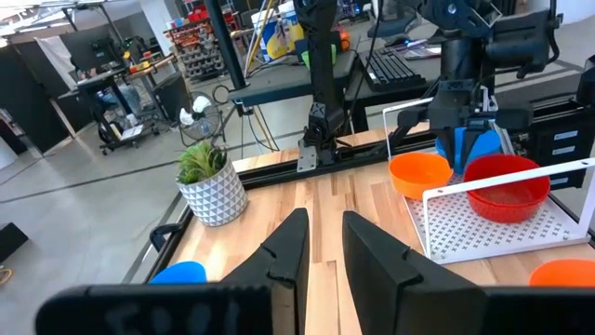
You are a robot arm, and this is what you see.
Input: how far away is the spot at (x=58, y=263) from the camera in this shot
No need to be exact. Tell me briefly.
Output: Depth: 94 inches.
Input: In terms of depth, which comes first from the camera: the spot at (x=510, y=125) or the spot at (x=432, y=72)? Tell me briefly.
Output: Should be the spot at (x=510, y=125).
Input: Say which is more distant from the camera: the spot at (x=18, y=244) or the spot at (x=192, y=17). Answer in a sentence.
Output: It would be the spot at (x=192, y=17).
